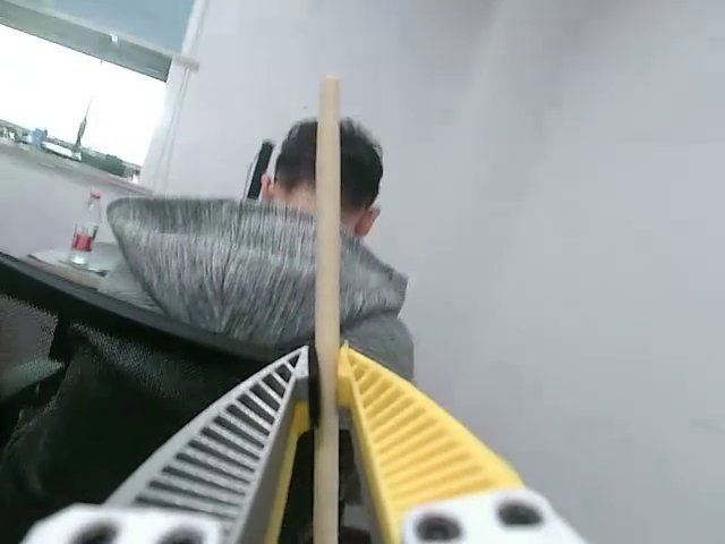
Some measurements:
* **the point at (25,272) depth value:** 50.8 cm.
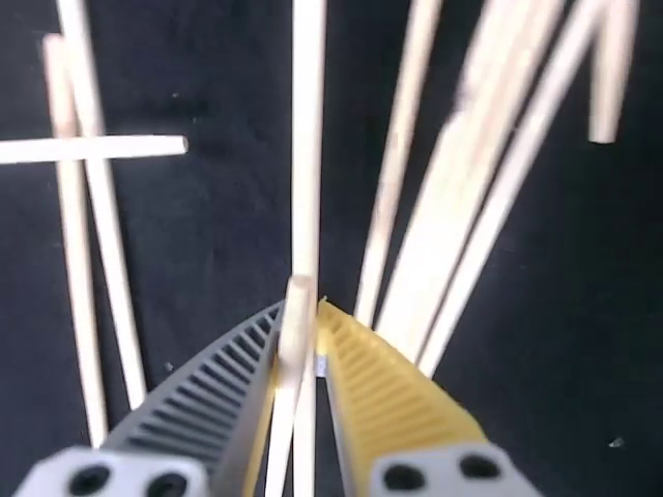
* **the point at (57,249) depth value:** 15.0 cm.
